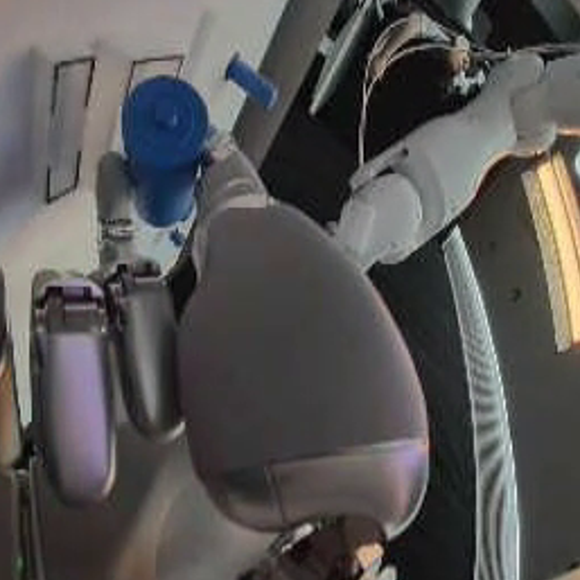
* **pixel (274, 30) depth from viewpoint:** 10.5 inches.
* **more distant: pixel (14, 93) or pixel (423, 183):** Pixel (423, 183).
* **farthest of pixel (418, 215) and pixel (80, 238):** Pixel (418, 215).
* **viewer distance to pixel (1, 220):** 3.3 inches.
